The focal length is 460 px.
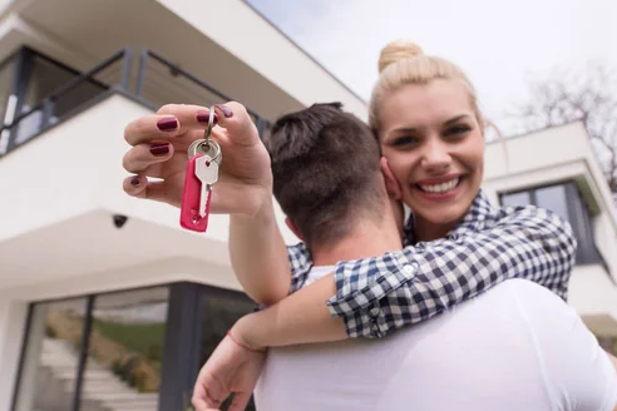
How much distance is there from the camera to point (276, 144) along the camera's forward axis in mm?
897

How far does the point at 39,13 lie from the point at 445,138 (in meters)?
5.46

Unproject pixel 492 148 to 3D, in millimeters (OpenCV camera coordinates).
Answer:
(3990, -1233, 10085)

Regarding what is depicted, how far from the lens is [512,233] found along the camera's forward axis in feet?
2.52

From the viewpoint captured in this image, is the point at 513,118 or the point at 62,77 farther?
the point at 513,118

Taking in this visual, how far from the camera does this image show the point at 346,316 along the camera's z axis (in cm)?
69

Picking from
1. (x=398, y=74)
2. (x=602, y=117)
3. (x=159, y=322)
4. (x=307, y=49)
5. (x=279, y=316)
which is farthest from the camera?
(x=602, y=117)

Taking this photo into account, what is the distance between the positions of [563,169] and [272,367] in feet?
32.8

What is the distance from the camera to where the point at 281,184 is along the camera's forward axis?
89 centimetres

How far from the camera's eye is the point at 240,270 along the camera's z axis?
0.80m

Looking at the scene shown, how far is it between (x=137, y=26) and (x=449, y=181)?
16.4 feet

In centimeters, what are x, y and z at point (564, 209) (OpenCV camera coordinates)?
(519, 9, 938)

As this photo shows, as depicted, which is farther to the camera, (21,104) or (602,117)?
(602,117)

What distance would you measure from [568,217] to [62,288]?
8.93 m

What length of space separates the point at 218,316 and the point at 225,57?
2983 mm

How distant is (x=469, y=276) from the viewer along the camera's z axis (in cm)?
67

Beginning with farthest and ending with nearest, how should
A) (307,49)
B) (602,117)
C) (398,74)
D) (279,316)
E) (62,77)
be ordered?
1. (602,117)
2. (307,49)
3. (62,77)
4. (398,74)
5. (279,316)

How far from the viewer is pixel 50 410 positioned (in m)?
5.39

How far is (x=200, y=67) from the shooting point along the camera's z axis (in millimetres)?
5675

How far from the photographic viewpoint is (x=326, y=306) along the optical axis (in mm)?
708

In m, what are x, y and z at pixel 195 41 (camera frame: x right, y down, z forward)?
(-1.28, -1.84, 5.24)

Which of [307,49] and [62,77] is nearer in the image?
[62,77]

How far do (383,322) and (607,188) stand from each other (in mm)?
12923
